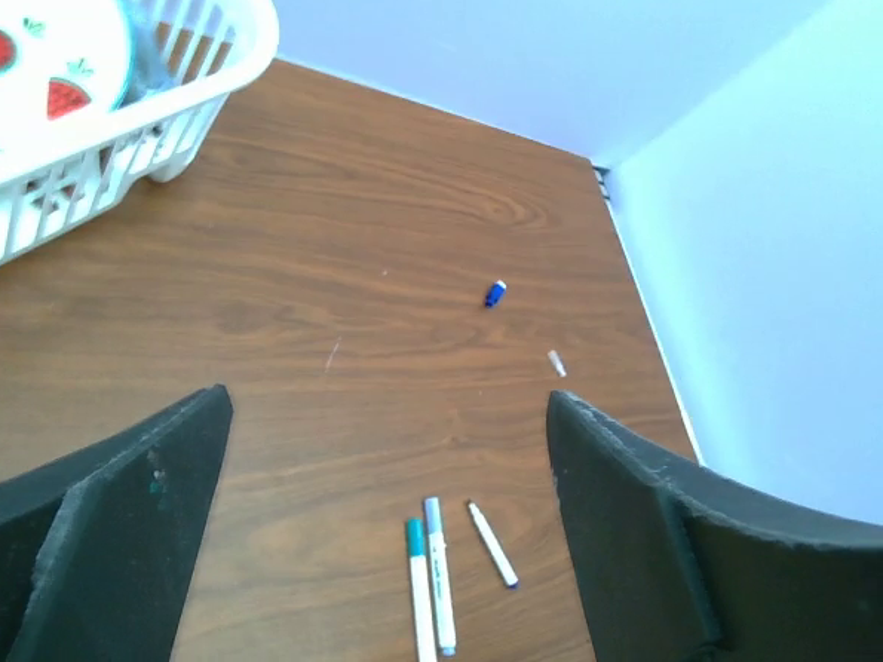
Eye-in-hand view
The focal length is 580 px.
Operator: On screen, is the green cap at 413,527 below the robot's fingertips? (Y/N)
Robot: Y.
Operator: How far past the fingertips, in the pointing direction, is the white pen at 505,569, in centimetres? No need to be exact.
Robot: I'd say 9 cm.
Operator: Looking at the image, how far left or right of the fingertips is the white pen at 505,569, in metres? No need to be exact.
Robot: Best guess: 0.09 m right.
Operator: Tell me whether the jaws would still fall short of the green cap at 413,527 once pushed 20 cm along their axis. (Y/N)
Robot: N
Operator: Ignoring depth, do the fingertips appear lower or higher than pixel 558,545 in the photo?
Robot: The fingertips are higher in the photo.
